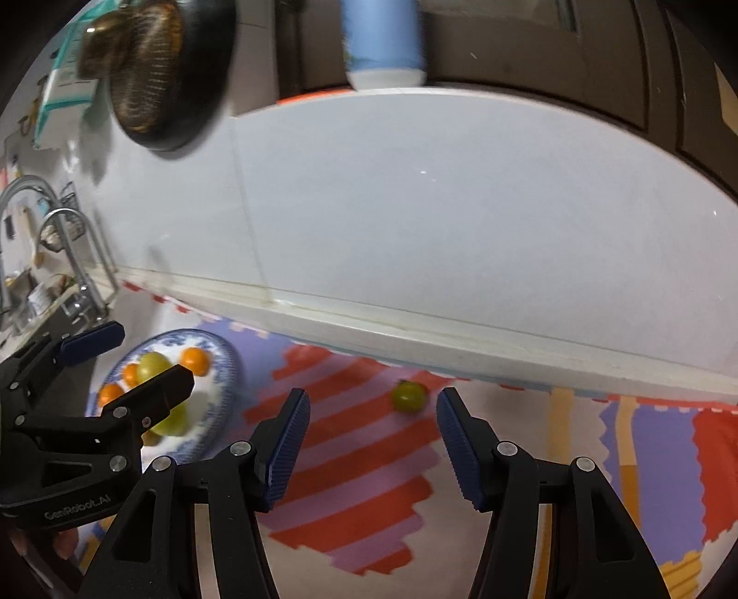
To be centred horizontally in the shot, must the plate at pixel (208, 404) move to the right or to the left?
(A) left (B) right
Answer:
B
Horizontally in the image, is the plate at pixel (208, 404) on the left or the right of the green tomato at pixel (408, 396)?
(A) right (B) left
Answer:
B
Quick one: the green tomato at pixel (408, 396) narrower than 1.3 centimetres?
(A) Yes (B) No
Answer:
B
